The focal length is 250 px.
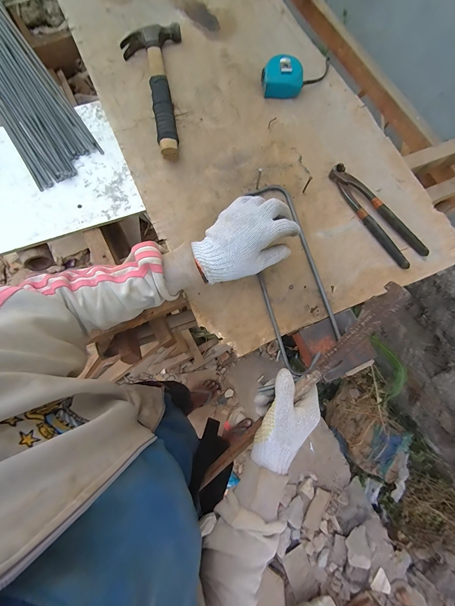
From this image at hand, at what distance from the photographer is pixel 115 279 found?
34.6cm

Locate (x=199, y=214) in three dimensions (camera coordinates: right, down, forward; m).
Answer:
(-0.052, -0.165, 0.473)

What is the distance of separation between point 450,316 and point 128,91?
141.2 centimetres

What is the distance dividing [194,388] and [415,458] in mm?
1486

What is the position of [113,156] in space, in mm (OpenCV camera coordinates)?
(-225, -290, 504)

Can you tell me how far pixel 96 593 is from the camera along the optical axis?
0.148m

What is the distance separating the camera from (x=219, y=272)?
1.157 feet

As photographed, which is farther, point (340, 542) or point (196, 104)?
point (340, 542)

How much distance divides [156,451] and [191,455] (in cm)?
21.4

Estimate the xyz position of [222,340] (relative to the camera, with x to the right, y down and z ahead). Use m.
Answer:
(-0.008, 0.063, 0.424)

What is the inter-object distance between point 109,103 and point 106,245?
30.3 cm

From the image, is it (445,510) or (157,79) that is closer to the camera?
(157,79)

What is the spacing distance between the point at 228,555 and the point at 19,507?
29.3cm

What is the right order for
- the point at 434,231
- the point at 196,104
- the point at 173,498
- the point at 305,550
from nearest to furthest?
the point at 173,498
the point at 434,231
the point at 196,104
the point at 305,550

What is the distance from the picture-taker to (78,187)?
1.594ft

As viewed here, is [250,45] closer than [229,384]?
Yes

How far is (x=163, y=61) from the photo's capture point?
0.550 m

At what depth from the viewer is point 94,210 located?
0.477m

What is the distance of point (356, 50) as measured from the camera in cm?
77.0

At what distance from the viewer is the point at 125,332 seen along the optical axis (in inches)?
21.42

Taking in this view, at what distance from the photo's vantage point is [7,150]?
19.79 inches

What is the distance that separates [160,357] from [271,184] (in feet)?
3.601

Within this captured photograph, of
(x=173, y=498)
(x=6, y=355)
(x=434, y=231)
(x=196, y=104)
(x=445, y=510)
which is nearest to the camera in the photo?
(x=6, y=355)
